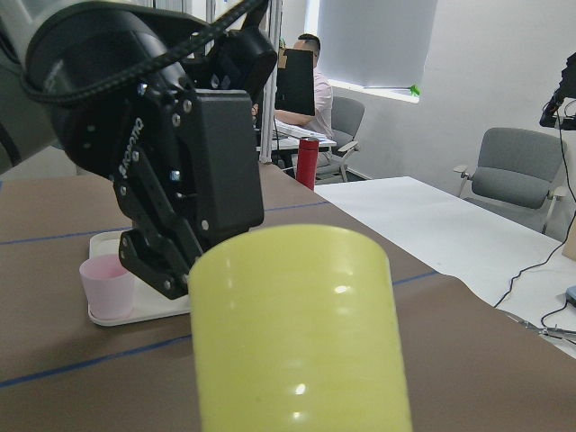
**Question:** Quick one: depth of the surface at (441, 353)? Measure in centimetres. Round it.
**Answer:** 62 cm, roughly.

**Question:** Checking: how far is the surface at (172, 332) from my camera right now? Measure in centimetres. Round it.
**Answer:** I'd estimate 61 cm.

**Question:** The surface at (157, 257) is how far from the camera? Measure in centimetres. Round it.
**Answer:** 24 cm.

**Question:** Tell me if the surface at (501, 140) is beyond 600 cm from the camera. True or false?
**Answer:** False.

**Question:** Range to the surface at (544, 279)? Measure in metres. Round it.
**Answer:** The surface at (544, 279) sits about 1.07 m away.

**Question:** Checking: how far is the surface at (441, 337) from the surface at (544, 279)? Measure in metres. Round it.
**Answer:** Somewhere around 0.59 m.

